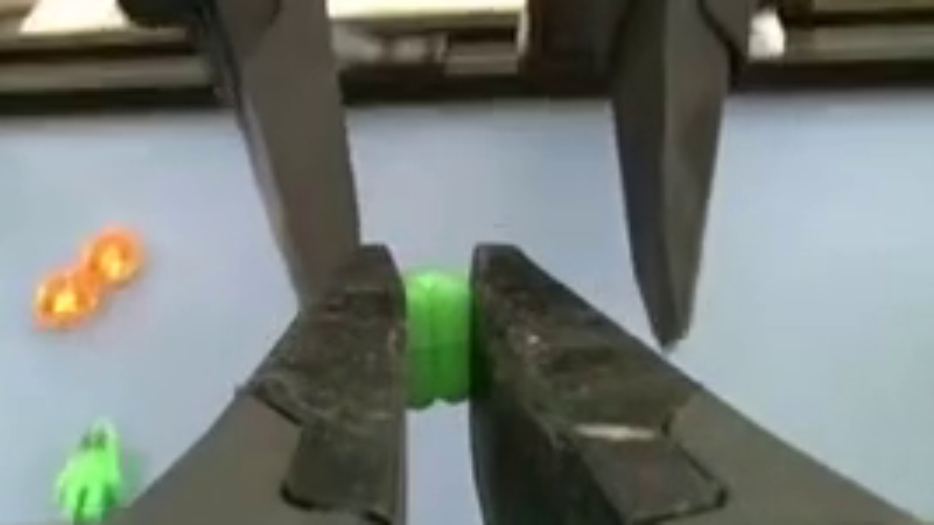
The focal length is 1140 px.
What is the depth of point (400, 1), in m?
0.62
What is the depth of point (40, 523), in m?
0.34
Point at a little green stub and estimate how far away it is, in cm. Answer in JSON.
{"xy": [439, 299], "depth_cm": 9.9}
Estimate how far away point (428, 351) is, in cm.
9.8
